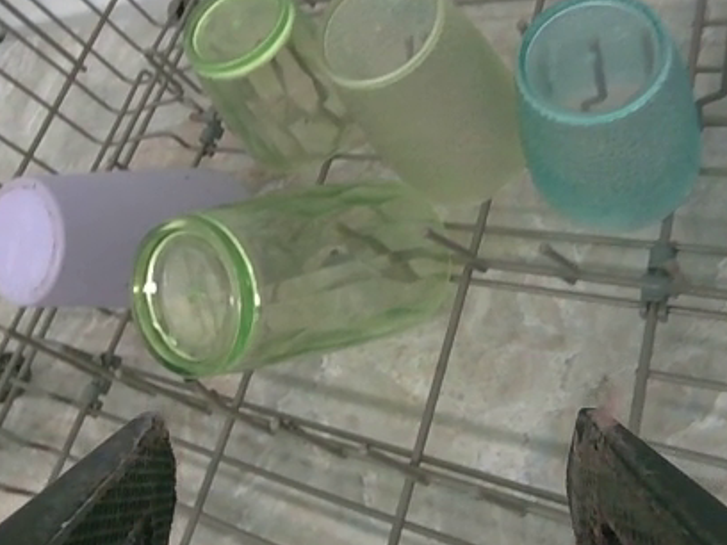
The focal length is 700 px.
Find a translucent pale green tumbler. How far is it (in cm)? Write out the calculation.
Pixel: (285, 275)
Edge pixels: (271, 194), (307, 352)
Size in pixels = √((307 - 271)² + (352 - 194)²) = 162 px
Physical size ≈ 6.5 cm
Distance = focal length × physical size / size in pixels = 700 × 6.5 / 162 = 28.1 cm
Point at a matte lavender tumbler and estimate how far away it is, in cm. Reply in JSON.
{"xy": [65, 234], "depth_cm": 31.2}
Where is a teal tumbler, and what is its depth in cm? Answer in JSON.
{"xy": [606, 104], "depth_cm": 24.1}
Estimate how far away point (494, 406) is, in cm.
34.4
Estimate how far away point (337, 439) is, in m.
0.37
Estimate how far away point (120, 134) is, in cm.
60.7
